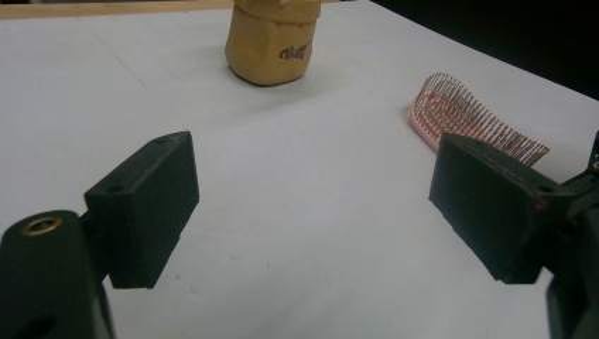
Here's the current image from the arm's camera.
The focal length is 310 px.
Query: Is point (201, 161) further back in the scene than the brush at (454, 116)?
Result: no
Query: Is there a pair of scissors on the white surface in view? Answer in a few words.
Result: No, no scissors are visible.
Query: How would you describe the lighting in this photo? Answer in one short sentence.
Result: The lighting is rather dim, leaving the white surface looking greyish.
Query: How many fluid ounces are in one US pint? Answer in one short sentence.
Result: One US pint contains 16 US fluid ounces.
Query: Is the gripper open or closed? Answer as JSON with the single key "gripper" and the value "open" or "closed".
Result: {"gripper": "open"}
